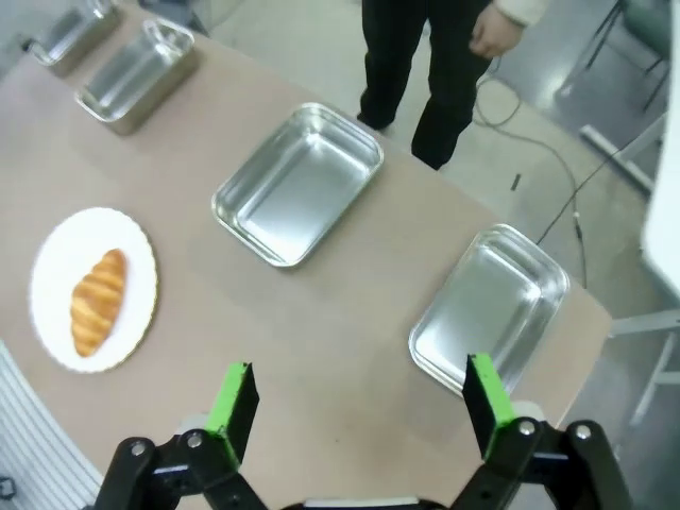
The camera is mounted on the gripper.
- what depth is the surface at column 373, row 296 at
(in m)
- 0.438 m.
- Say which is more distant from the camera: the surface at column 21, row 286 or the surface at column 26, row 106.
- The surface at column 26, row 106.
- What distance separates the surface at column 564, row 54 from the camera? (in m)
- 1.605 m.
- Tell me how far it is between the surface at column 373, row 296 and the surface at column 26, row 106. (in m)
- 0.744 m.
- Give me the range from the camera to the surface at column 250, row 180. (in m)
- 0.445 m.
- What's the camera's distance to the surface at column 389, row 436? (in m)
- 0.401 m.
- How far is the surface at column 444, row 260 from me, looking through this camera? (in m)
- 0.445 m.
